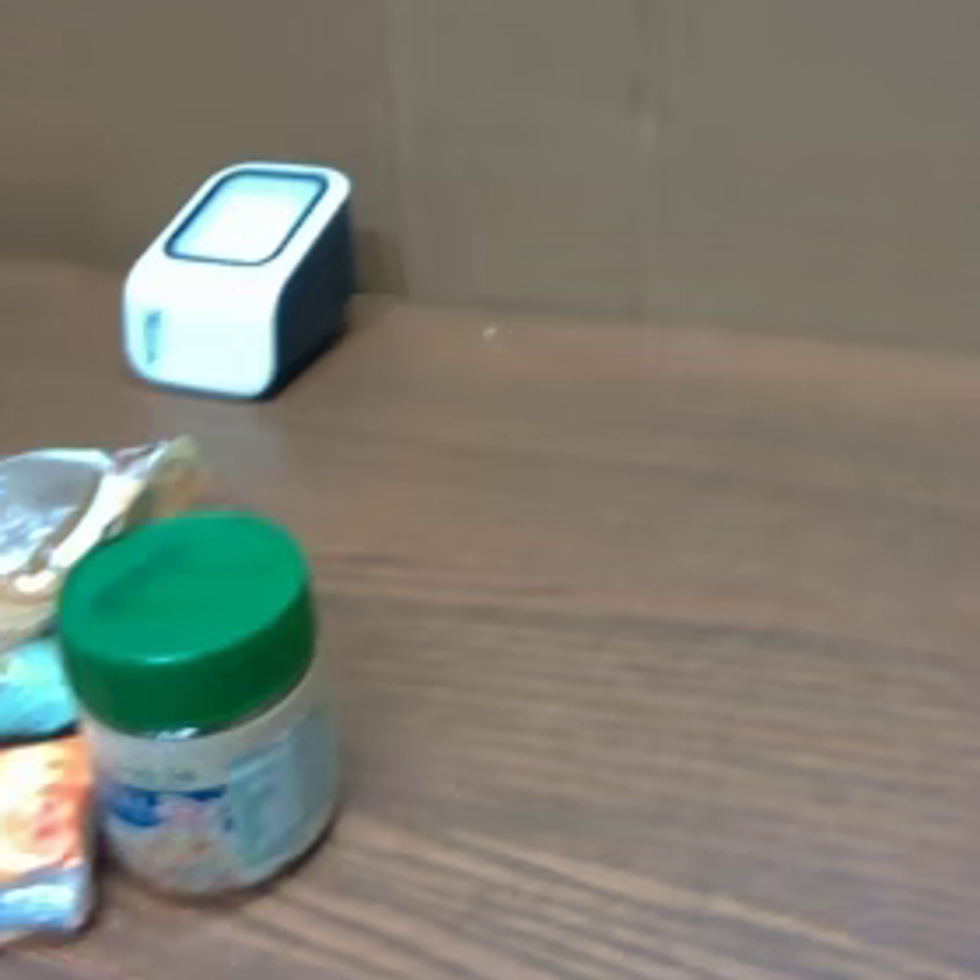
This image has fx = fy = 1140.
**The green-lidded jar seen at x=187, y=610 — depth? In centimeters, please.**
~28.7 centimeters

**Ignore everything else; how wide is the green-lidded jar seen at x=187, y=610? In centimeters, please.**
~5.9 centimeters

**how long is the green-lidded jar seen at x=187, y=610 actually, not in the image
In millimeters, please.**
~101 millimeters

